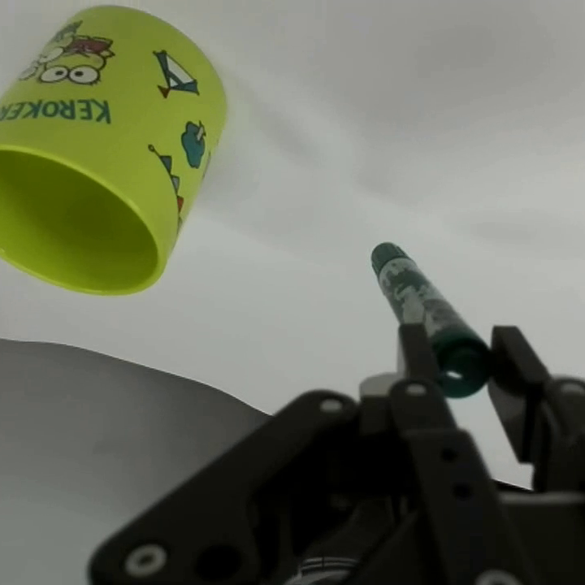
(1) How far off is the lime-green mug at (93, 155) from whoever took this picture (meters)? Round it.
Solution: 0.21 meters.
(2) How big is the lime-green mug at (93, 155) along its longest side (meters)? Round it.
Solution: 0.13 meters.
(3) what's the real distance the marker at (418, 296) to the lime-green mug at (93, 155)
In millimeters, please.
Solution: 125 millimeters.
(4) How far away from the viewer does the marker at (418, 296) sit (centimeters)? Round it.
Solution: 20 centimeters.
